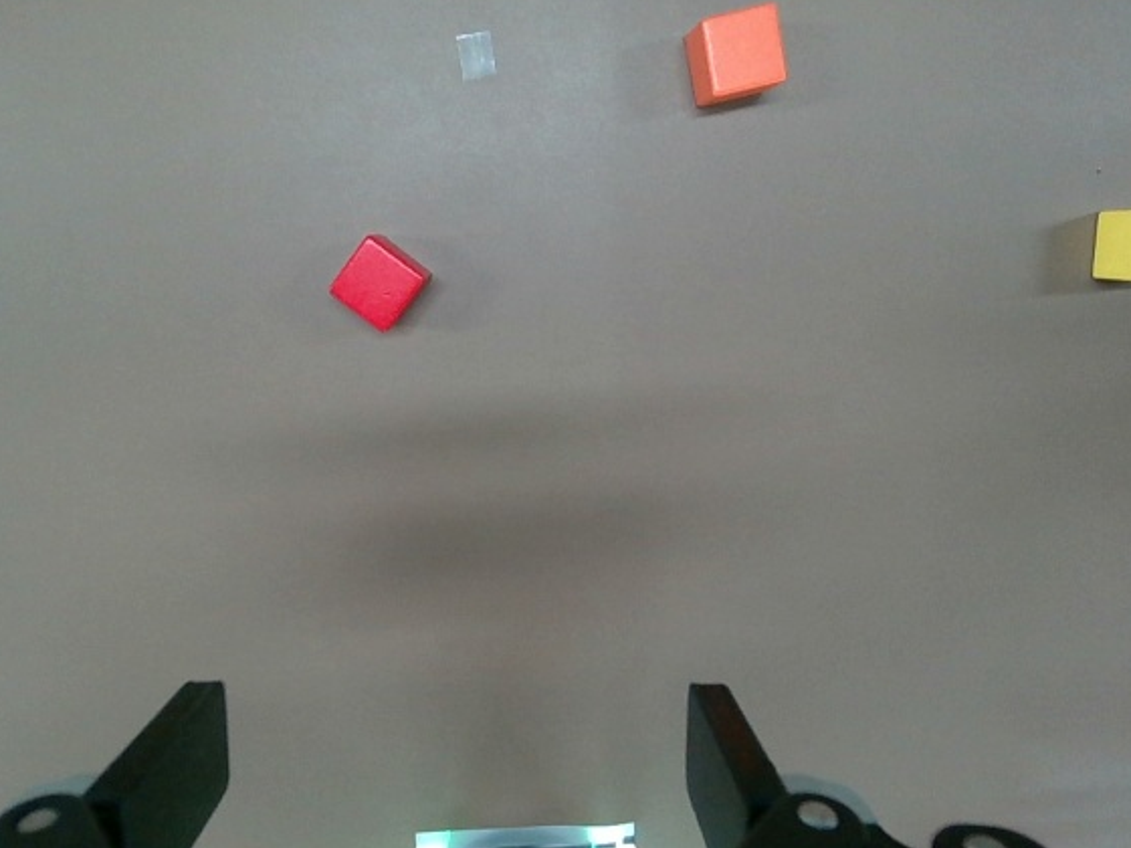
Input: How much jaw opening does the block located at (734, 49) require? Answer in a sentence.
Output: It's about 6.0 cm across.
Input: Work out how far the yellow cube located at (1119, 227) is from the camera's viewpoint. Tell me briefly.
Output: Roughly 56.4 cm.
